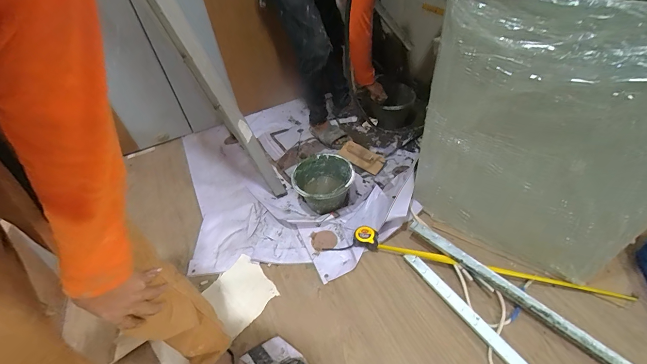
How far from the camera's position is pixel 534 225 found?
917mm

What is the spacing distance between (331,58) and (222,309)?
1256 mm

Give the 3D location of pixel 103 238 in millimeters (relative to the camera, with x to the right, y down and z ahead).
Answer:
(-270, 69, 362)

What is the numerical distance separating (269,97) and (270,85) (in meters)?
0.075

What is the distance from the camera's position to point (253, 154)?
3.745 feet

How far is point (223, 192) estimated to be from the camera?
4.600ft

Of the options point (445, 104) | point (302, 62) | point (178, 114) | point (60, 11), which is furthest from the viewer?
point (178, 114)

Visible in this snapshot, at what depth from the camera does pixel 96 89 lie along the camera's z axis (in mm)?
257

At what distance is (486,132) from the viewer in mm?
828

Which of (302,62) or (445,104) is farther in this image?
(302,62)

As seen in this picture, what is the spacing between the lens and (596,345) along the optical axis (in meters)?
0.799

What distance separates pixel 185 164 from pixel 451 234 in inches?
52.51

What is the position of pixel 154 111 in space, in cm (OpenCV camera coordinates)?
(-89.5, -37.2, 156.9)

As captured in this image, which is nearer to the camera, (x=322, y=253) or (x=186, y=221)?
(x=322, y=253)

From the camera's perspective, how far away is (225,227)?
4.050ft

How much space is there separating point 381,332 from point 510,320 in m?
0.385

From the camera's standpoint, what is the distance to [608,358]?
2.561 ft

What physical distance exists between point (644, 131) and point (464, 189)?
0.463m

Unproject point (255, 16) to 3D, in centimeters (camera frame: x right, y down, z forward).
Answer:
(-34.6, -83.8, 150.0)

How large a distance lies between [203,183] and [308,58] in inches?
30.83

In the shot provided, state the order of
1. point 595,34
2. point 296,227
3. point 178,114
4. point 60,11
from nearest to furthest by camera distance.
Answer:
point 60,11
point 595,34
point 296,227
point 178,114

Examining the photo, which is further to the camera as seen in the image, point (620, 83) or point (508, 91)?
point (508, 91)

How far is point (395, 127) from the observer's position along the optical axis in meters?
1.586
